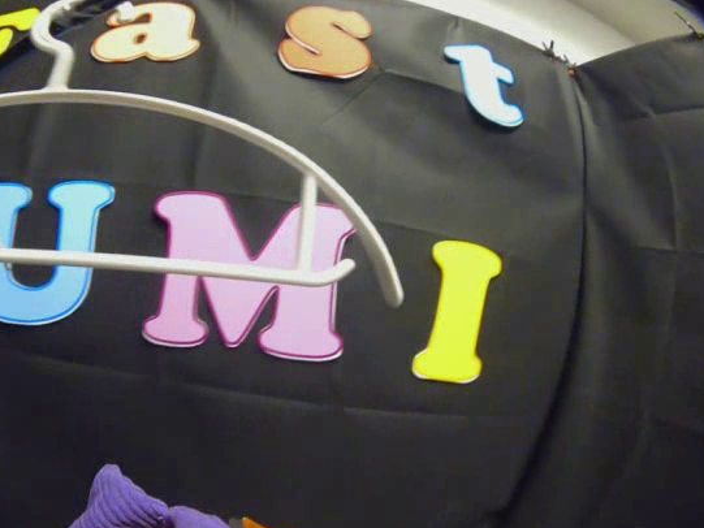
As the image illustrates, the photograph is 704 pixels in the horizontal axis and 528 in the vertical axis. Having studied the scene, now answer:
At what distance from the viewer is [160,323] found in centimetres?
64.2

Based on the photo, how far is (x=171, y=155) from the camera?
2.240ft

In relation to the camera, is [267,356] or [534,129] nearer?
[267,356]

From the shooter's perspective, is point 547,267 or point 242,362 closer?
point 242,362

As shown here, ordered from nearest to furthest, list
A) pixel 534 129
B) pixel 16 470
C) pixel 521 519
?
1. pixel 16 470
2. pixel 521 519
3. pixel 534 129

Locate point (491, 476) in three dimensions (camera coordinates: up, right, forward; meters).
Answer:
(-0.509, 0.356, 0.806)

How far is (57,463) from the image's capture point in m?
0.546

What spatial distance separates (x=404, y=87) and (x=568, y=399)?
2.770ft

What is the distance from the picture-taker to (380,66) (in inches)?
32.62

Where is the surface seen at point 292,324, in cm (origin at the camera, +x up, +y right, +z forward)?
(-11.8, -10.3, 70.7)

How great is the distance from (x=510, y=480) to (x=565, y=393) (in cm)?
25.9

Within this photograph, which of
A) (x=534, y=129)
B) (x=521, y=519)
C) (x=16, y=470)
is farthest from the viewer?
(x=534, y=129)

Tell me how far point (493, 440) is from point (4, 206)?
1124 millimetres

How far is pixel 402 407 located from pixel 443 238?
372 mm

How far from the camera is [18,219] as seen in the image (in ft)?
1.879

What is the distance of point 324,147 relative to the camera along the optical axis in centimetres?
76.4

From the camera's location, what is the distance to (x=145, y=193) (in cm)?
66.0

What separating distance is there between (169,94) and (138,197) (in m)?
0.250

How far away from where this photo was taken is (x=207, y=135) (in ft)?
2.322

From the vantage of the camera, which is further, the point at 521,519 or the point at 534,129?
the point at 534,129

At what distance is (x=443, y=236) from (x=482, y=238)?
9.5 cm

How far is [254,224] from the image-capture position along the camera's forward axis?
0.714 m

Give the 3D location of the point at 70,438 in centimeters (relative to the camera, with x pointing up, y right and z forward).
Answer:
(-35.6, -49.7, 56.3)
